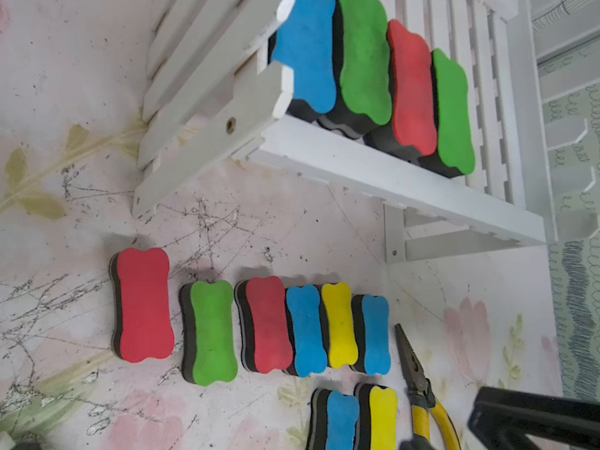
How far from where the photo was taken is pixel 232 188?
32.0 centimetres

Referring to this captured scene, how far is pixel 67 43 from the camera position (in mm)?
247

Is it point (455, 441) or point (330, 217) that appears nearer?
point (330, 217)

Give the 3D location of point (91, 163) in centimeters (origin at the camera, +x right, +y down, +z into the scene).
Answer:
(-14.8, -4.2, 24.3)

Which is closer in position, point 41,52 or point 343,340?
point 41,52

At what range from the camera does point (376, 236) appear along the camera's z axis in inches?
17.19

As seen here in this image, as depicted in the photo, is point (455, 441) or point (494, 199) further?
point (455, 441)

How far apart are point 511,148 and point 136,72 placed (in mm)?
311

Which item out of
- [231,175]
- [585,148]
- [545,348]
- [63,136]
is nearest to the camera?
[63,136]

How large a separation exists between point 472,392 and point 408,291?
159 millimetres

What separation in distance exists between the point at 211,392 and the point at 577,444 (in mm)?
209

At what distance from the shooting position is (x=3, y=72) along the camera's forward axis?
215 mm

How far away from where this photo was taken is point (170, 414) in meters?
0.247

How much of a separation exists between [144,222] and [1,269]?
9.7 centimetres

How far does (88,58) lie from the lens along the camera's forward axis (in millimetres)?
255

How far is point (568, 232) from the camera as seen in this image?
335 millimetres

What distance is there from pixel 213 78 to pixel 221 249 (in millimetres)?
149

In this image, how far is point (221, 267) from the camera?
0.298 m

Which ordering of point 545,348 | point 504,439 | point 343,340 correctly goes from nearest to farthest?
point 504,439
point 343,340
point 545,348

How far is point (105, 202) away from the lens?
9.62 inches

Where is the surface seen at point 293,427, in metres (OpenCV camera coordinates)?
(-0.007, 0.164, 0.318)

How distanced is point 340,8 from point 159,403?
9.95 inches

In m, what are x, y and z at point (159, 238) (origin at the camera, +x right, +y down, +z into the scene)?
(-0.107, 0.009, 0.267)
